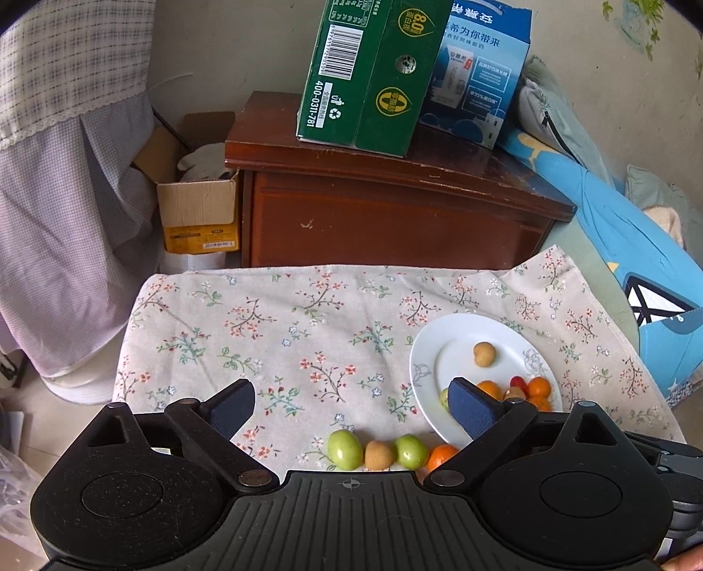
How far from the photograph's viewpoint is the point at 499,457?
67mm

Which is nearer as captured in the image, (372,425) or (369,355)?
(372,425)

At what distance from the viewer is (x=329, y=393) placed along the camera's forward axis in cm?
30.5

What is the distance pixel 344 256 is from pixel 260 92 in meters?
0.415

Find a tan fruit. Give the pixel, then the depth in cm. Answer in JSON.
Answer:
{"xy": [378, 454], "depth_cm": 24.7}

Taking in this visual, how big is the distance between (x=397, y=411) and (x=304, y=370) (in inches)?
3.97

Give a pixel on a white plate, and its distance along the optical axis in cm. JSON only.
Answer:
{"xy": [428, 351], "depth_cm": 35.2}

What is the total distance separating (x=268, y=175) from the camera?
32.0 cm

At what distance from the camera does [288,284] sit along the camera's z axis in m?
0.392

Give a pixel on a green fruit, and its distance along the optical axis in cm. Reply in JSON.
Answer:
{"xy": [345, 448], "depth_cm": 24.5}

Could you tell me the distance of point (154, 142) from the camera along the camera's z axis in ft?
1.518

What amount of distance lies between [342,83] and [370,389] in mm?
297

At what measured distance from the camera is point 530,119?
0.465 m

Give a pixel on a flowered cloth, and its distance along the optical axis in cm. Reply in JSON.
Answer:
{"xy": [308, 325], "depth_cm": 35.7}

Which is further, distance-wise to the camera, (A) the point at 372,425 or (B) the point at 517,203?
(B) the point at 517,203

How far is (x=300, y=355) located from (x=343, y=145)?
0.719 ft

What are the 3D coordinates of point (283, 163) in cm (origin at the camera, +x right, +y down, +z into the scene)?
(-6.8, -13.8, 30.0)

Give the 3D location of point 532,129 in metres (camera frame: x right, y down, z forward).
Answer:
(0.341, -0.330, 0.488)

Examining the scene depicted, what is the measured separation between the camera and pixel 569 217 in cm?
42.6

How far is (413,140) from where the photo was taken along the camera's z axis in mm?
411
